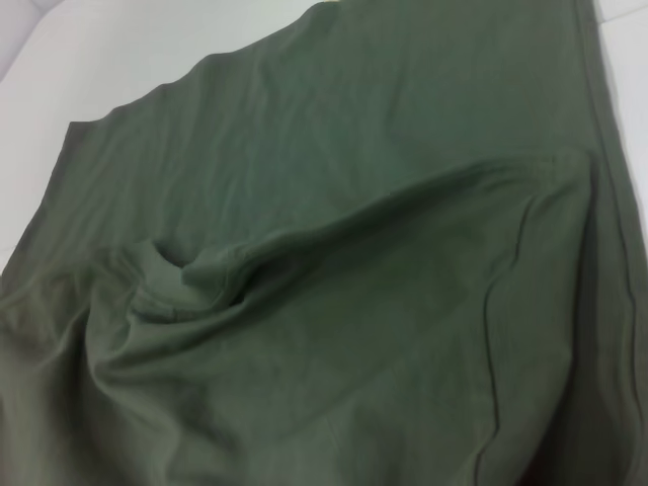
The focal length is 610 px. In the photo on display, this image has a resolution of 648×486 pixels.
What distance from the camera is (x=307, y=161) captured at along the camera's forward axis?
0.401m

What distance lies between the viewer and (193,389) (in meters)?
0.340

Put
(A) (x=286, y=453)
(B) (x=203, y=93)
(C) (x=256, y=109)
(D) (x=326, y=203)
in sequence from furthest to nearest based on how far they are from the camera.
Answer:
(B) (x=203, y=93), (C) (x=256, y=109), (D) (x=326, y=203), (A) (x=286, y=453)

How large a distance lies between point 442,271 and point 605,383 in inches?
3.45

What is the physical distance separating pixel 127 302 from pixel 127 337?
32 mm

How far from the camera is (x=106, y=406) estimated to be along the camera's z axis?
0.375 m

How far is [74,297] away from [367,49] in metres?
0.288

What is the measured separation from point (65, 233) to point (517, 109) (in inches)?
16.00

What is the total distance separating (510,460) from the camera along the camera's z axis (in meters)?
0.224

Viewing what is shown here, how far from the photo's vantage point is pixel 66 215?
1.860ft

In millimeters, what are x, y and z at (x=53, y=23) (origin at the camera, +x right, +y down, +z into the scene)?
(-457, -366, 1023)

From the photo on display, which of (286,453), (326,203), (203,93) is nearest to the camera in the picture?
(286,453)

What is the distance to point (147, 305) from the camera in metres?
0.410

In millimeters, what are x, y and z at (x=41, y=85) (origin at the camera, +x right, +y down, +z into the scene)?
(-403, -223, 865)

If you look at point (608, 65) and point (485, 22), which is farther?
point (485, 22)

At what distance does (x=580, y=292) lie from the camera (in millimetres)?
245

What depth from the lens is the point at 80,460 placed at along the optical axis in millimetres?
360

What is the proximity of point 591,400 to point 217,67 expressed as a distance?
45.3cm

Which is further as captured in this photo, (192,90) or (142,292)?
(192,90)

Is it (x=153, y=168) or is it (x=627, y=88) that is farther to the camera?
(x=153, y=168)

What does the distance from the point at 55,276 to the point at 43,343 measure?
2.79 inches

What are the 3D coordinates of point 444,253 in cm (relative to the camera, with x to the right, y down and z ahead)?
(5.5, 0.4, 29.1)

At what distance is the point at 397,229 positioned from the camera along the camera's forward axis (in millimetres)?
317
